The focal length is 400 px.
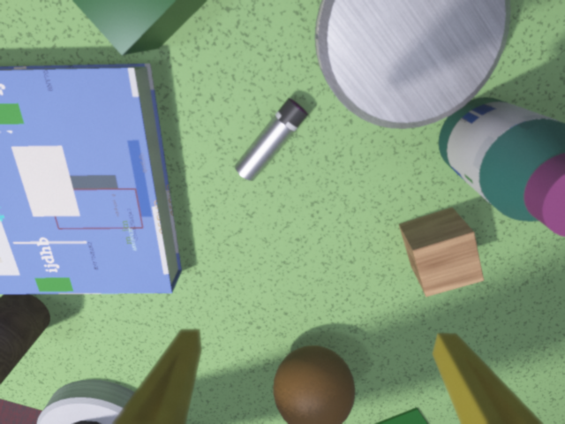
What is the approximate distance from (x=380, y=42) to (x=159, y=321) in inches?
9.21

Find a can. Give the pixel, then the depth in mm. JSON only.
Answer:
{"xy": [409, 56], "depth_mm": 180}

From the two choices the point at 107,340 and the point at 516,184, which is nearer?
the point at 516,184

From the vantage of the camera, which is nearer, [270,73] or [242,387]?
[270,73]

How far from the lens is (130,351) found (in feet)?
0.999

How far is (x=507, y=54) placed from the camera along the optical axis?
211mm

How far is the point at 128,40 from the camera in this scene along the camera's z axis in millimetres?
165

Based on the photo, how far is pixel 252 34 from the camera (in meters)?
0.209

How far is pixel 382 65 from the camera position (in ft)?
0.596

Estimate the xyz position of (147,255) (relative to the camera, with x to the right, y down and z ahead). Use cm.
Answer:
(-8.0, 2.6, 23.8)

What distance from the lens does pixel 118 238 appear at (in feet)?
0.766

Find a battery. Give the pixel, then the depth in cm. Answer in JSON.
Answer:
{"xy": [271, 140], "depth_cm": 21.8}

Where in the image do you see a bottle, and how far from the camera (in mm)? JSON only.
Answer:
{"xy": [509, 159], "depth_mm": 164}

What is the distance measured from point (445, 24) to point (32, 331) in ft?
1.002

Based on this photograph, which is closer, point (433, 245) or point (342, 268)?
point (433, 245)

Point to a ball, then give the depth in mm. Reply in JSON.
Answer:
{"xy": [313, 387], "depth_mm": 252}

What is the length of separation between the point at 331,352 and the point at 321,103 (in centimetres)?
16.6

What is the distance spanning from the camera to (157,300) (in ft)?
0.931

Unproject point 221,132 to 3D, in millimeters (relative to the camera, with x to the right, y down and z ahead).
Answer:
(-36, -46, 232)

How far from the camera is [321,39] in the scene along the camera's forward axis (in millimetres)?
180

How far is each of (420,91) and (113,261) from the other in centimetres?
19.4

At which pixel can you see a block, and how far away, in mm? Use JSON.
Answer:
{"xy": [441, 251], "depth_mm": 223}
